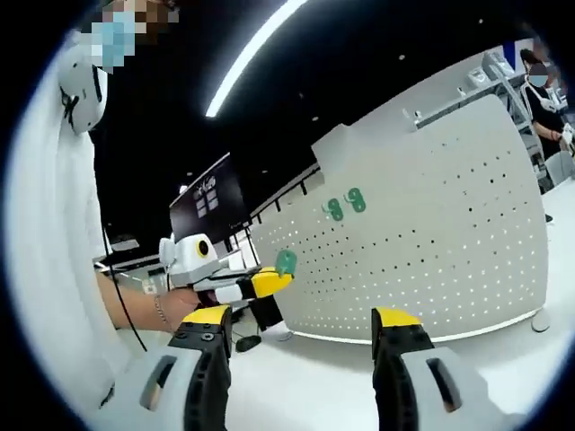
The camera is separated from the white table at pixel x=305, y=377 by thirty centimetres.
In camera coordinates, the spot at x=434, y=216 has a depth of twenty-four centimetres.
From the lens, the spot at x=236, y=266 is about eighty-eight centimetres away.
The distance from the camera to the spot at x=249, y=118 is two hundred thirty-five centimetres.
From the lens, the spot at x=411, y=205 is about twenty-six centimetres away.
